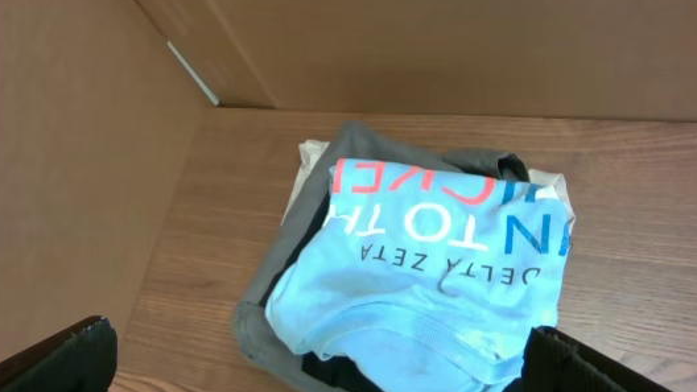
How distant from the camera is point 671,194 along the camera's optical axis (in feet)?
1.528

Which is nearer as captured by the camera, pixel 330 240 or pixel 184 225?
pixel 330 240

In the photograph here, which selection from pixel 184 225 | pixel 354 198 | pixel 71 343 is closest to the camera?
pixel 71 343

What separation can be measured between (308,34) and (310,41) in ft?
0.037

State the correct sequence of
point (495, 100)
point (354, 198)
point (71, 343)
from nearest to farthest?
point (71, 343) < point (354, 198) < point (495, 100)

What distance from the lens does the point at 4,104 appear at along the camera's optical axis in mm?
356

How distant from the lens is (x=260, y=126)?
61.2cm

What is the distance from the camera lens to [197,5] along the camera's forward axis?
44.9 cm

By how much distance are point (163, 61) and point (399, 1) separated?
1.044ft

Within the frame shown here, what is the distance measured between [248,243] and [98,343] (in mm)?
462

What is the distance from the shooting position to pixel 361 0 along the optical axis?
40.0cm

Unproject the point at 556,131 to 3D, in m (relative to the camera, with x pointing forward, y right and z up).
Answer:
(0.520, 0.245, 0.077)

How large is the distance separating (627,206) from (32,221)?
1.990ft

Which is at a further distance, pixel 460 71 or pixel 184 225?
pixel 184 225

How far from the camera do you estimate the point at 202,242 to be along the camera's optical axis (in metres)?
0.555

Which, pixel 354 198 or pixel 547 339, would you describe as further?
pixel 354 198

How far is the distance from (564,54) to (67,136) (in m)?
0.503

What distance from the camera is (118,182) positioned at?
494mm

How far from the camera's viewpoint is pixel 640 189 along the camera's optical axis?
18.66 inches

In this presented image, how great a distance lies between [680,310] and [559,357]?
43.9cm

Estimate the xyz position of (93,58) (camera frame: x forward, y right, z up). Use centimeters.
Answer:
(43.5, -27.1, 14.6)

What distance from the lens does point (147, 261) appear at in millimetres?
558

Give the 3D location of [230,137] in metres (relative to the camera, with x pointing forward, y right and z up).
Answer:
(0.614, -0.173, 0.085)
